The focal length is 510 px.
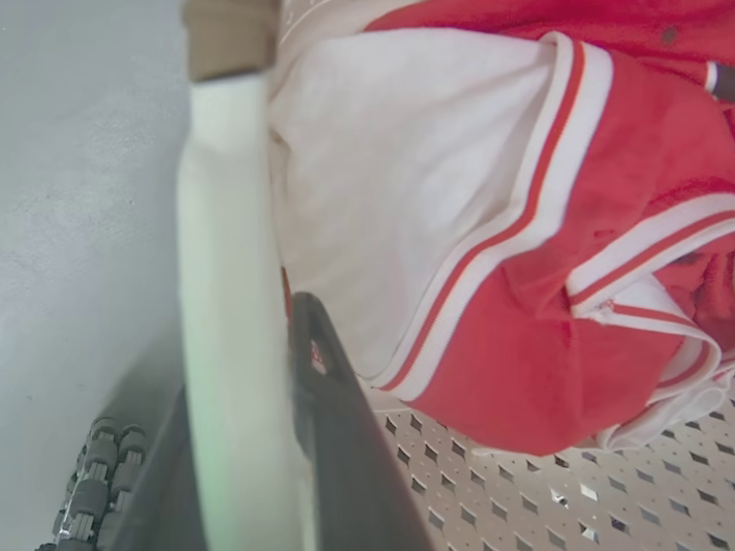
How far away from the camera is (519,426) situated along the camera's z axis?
229 millimetres

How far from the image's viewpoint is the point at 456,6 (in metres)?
0.203

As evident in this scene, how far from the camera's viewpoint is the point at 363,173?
0.625ft

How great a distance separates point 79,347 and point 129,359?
40 mm

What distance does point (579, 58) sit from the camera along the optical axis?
0.186m

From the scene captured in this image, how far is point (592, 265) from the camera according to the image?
20.8 centimetres

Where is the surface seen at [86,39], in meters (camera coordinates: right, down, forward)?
(-0.194, -0.165, 0.324)

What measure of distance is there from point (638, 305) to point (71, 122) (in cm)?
35.7

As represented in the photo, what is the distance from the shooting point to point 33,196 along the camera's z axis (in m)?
0.333

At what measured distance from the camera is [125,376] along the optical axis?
38.2cm

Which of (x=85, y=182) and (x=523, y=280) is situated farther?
(x=85, y=182)

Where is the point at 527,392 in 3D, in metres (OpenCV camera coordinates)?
(0.066, 0.049, 0.224)

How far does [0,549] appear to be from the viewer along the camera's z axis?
0.385 m

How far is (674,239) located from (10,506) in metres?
0.493

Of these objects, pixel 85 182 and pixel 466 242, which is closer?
pixel 466 242

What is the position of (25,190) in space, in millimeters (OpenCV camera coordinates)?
(-246, -62, 331)

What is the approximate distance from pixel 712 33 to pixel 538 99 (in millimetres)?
74

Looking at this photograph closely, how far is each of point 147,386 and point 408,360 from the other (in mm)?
281

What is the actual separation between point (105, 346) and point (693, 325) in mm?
371

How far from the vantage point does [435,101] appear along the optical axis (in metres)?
0.192

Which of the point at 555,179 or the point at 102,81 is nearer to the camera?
the point at 555,179
